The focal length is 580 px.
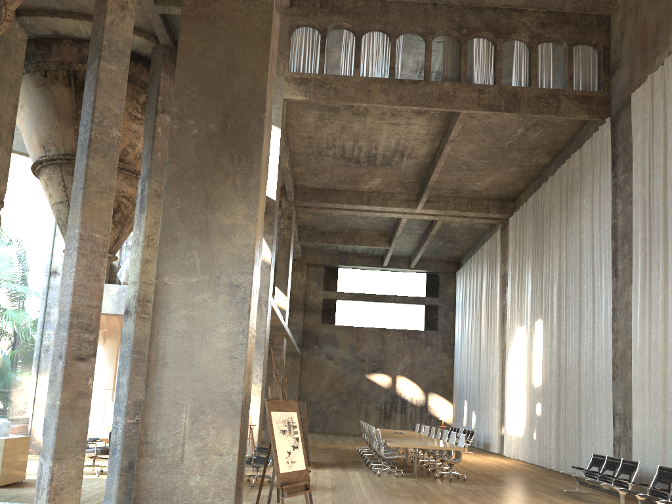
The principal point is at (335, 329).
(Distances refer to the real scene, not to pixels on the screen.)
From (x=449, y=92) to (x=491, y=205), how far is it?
7.93m

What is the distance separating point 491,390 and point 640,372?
10589 millimetres

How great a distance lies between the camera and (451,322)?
30.4 metres

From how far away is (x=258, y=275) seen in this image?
6884 millimetres

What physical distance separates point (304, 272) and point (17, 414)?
28.3 meters

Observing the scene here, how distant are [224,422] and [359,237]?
69.6ft

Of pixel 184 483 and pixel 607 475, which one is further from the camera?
pixel 607 475

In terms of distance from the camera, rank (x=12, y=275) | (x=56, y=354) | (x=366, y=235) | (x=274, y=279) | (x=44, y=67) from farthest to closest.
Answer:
(x=12, y=275), (x=274, y=279), (x=366, y=235), (x=44, y=67), (x=56, y=354)

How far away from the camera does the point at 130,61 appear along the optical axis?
8.28 m

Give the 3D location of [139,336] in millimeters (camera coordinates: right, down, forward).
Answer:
(-2555, 82, 7498)

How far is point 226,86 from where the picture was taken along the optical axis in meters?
6.73

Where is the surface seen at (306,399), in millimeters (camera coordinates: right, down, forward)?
(-1540, 3576, 29746)

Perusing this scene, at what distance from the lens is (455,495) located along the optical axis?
1047cm

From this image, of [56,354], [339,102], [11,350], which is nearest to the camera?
[56,354]

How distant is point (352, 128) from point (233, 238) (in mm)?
11177

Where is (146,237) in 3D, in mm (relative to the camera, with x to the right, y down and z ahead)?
(-2505, -1227, 7631)

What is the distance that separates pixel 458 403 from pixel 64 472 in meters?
23.7

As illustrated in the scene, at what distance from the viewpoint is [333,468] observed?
1377 centimetres

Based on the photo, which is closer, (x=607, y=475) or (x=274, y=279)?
(x=607, y=475)

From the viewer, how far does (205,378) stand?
20.7 ft

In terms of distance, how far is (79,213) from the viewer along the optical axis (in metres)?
5.75

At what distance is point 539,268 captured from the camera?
58.4ft

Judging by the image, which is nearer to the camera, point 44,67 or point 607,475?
point 44,67
